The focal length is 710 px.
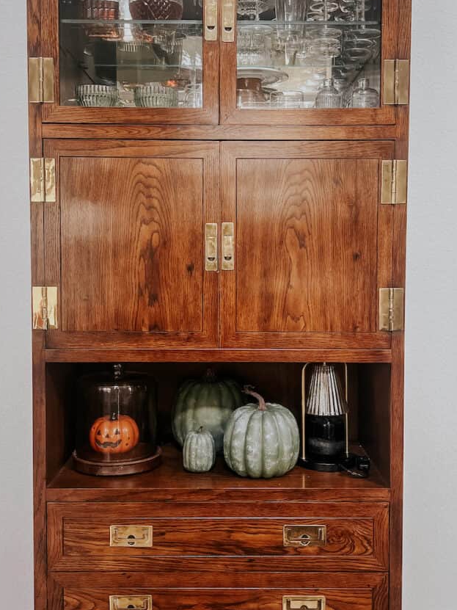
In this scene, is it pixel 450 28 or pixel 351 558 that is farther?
pixel 450 28

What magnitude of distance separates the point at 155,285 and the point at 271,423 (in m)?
0.48

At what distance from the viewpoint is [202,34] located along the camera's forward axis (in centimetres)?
179

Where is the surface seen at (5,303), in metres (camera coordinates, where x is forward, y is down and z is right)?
(2.32, -0.01, -0.72)

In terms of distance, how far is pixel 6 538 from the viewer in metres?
2.38

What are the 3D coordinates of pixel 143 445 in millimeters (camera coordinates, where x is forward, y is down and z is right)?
(2022, 394, -239)

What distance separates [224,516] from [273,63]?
1.18 m

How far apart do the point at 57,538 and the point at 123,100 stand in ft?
3.73

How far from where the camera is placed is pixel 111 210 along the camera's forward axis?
1.81 m

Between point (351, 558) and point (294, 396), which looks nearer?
point (351, 558)

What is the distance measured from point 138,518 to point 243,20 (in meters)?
1.30

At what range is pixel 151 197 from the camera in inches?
71.4

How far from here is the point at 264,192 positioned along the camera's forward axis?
181 cm

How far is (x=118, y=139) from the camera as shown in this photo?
1.79 m

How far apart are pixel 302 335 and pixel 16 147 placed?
3.72 feet

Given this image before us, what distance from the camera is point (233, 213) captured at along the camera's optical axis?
1.82 m

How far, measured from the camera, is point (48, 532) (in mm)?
1846

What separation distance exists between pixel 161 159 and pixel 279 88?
0.36 m

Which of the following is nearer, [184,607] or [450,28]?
[184,607]

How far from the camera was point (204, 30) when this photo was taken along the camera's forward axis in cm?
177

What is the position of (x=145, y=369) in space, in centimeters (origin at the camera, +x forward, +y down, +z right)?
(224, 20, -26)
